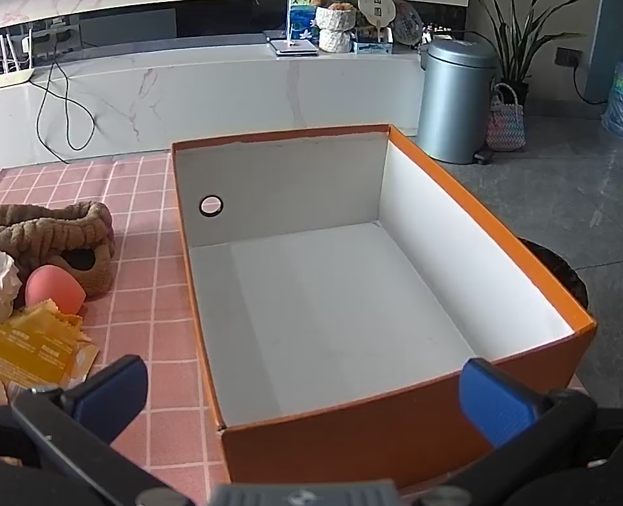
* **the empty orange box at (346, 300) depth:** 20 in
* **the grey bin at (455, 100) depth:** 75 in
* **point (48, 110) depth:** 74 in
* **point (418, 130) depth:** 84 in
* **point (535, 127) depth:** 94 in
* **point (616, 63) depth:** 94 in
